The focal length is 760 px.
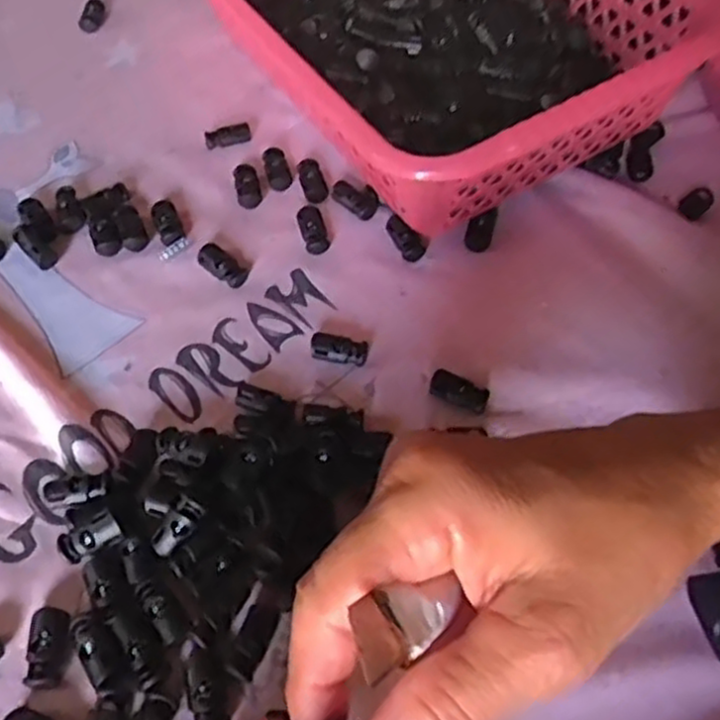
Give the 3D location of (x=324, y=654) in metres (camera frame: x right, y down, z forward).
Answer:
(-0.009, 0.076, 0.199)

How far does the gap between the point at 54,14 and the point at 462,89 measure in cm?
30.2

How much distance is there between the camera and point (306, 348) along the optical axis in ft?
1.216

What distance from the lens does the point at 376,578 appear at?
0.640 ft

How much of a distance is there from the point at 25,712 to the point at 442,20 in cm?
38.7

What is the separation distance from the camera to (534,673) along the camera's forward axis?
0.193 m

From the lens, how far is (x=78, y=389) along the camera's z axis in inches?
13.92

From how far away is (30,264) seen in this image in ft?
1.282

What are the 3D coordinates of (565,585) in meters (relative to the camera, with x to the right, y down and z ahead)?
(0.053, 0.058, 0.199)

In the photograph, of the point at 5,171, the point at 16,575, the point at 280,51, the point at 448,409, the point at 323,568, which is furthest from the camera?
the point at 5,171

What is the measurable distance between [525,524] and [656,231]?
0.269 m

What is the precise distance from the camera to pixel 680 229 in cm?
42.1

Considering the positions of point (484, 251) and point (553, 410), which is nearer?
point (553, 410)

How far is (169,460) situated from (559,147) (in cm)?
24.4

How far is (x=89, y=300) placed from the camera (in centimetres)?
38.4

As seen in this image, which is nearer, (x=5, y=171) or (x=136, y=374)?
(x=136, y=374)

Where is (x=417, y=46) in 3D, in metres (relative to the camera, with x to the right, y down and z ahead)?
(0.031, -0.169, 0.409)

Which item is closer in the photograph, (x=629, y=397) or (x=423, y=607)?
(x=423, y=607)

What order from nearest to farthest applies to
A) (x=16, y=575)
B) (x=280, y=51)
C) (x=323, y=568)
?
(x=323, y=568), (x=16, y=575), (x=280, y=51)

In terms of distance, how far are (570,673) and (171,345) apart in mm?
244

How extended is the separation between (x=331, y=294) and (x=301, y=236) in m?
0.040

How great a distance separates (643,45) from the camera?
1.412ft

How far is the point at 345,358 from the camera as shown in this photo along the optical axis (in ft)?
1.206
